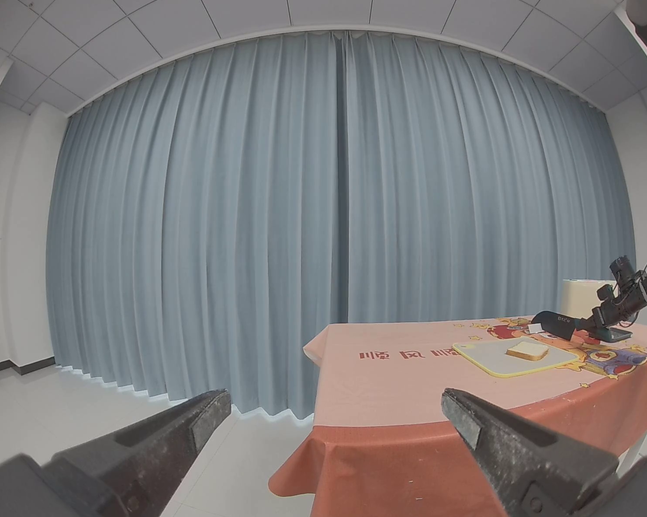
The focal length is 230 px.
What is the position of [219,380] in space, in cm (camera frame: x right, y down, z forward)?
(-68.9, 79.1, 129.1)

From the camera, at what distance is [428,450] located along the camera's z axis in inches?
7.27

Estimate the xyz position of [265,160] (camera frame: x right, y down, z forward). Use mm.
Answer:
(-355, -603, 1333)

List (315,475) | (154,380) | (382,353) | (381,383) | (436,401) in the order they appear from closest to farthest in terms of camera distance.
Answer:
1. (315,475)
2. (436,401)
3. (381,383)
4. (382,353)
5. (154,380)

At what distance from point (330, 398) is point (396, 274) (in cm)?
107.4

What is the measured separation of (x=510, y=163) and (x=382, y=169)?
980mm

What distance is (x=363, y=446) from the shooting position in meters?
0.191

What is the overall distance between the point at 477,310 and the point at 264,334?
1.314 metres

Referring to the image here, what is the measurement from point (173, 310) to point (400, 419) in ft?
5.083

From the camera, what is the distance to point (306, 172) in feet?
4.348

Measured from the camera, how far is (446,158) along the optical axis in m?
1.286

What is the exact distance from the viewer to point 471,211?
1.266 m

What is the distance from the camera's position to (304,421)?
4.059 feet

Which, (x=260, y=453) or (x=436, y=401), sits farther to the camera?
(x=260, y=453)

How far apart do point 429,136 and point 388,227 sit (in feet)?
2.346

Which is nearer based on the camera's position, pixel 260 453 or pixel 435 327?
pixel 435 327

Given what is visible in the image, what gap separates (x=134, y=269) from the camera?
4.373 ft

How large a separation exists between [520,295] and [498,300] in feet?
0.667

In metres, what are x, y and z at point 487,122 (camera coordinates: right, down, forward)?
(1.171, -1.017, 1.296)

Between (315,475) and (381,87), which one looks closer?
(315,475)

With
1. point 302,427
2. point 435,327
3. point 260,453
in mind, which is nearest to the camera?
point 435,327

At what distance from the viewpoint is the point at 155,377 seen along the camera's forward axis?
130.4cm

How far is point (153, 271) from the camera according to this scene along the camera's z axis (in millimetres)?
1333
